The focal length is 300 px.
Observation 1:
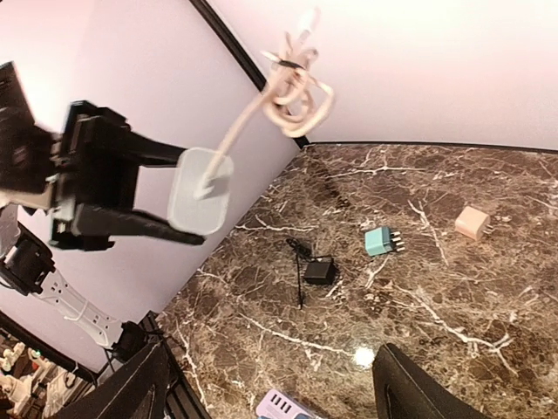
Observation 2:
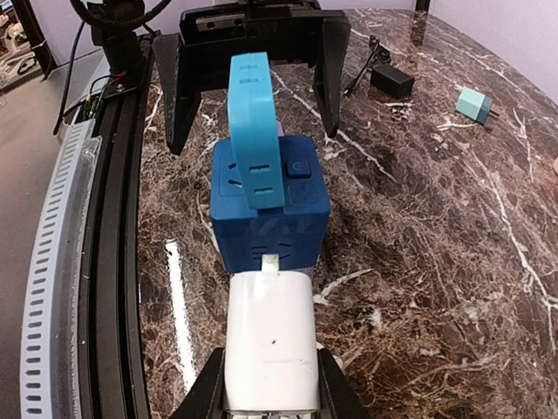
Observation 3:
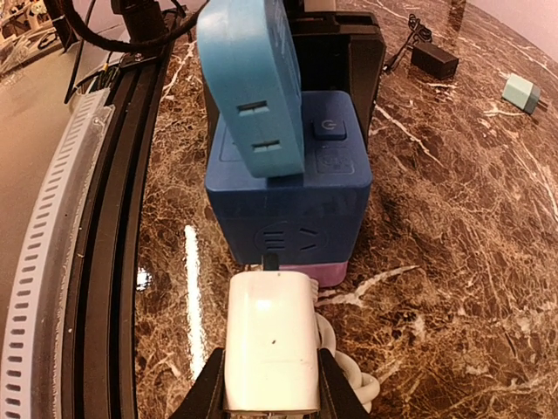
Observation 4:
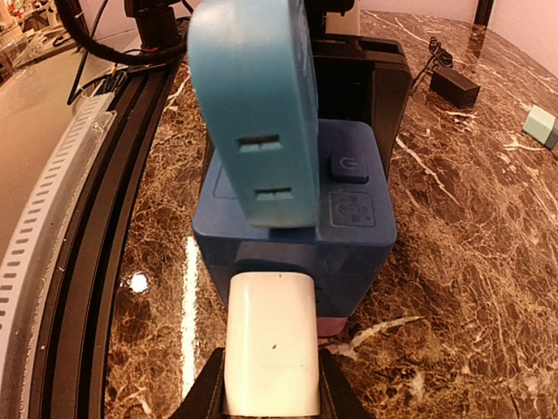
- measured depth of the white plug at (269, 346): 7.5 cm
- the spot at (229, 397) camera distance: 6.7 cm
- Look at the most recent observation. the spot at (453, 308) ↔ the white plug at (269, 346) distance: 13.1 cm
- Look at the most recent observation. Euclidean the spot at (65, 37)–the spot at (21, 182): 66.7 cm
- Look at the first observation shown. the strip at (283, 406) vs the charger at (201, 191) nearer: The charger
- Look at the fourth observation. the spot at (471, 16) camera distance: 55.8 cm
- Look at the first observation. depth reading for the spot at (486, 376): 25.2 cm
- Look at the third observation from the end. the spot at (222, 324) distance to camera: 19.8 cm
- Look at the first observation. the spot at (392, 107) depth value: 63.9 cm
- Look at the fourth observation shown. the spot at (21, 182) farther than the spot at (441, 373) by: 11.6 cm
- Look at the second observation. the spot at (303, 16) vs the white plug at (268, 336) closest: The white plug at (268, 336)
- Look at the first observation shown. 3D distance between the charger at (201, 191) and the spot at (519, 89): 56.9 cm
